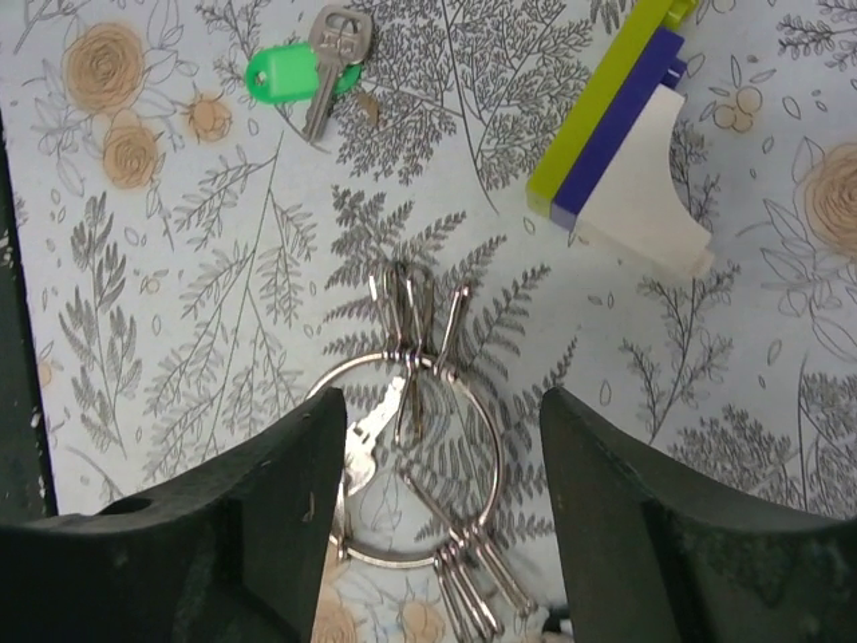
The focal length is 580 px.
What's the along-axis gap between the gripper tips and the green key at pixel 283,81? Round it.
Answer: 14 centimetres.
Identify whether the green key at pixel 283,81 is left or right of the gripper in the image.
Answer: Left.
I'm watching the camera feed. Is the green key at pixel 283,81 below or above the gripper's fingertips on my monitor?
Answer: Above.
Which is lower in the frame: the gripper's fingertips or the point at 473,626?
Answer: The point at 473,626.
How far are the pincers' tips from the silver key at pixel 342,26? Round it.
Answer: 16 centimetres.
